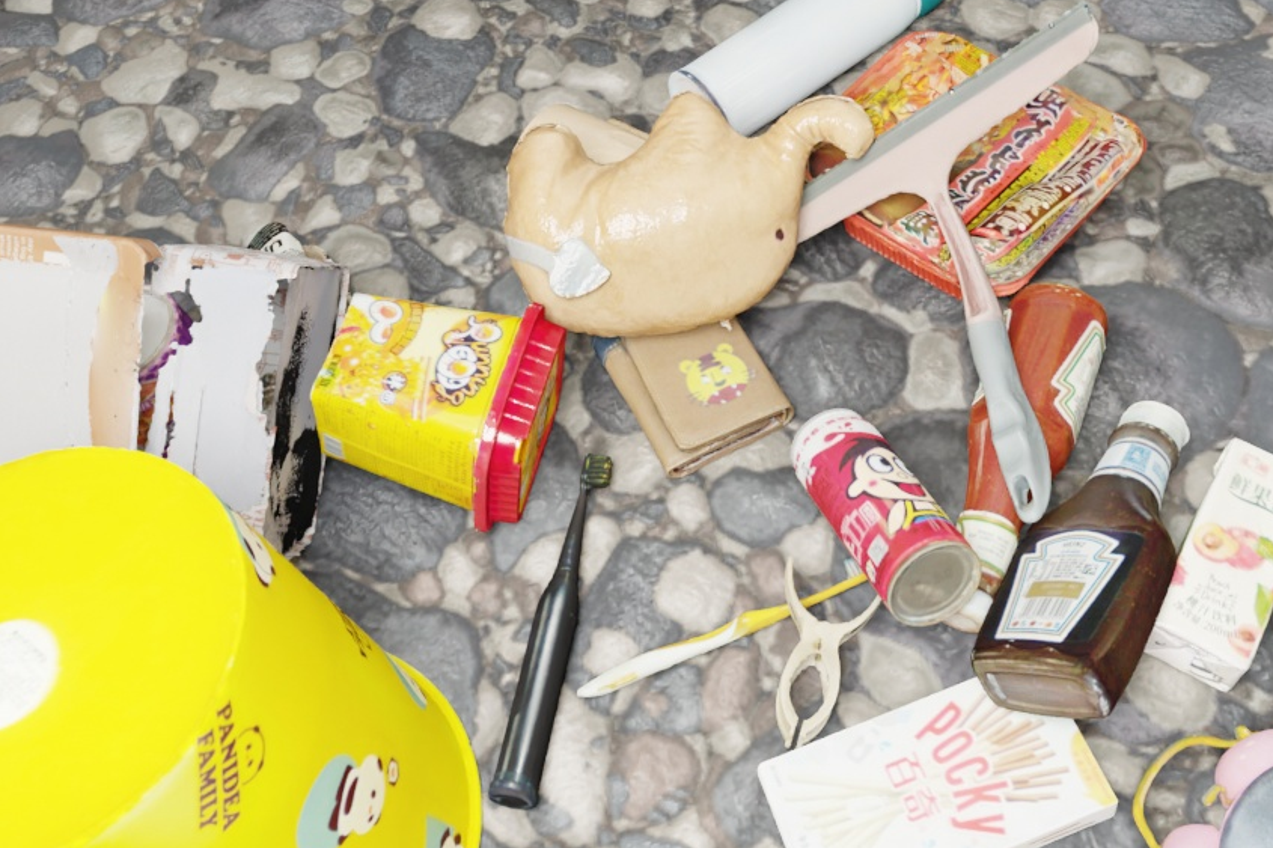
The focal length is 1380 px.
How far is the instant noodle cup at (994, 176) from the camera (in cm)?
88.1
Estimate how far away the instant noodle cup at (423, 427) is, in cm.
80.3
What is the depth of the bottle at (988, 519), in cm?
77.3
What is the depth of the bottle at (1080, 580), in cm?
71.4
